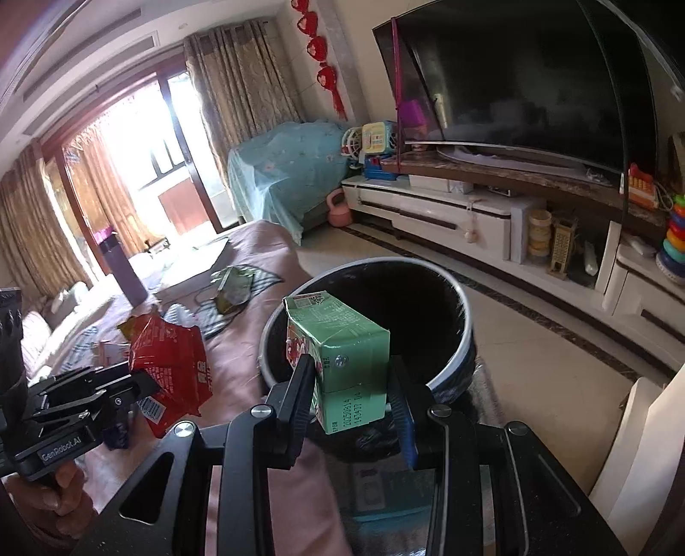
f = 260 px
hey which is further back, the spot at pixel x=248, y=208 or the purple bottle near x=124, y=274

The spot at pixel x=248, y=208.

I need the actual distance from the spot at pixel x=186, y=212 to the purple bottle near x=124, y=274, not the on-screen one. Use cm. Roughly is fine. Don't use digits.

Three hundred thirty centimetres.

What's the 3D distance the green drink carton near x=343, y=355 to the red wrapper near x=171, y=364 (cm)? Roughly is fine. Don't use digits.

Twelve centimetres.

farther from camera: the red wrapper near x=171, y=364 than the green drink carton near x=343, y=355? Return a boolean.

True

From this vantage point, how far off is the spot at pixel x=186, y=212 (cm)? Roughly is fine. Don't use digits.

Three hundred eight centimetres.

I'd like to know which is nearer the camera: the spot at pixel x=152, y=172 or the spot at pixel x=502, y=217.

The spot at pixel x=502, y=217.

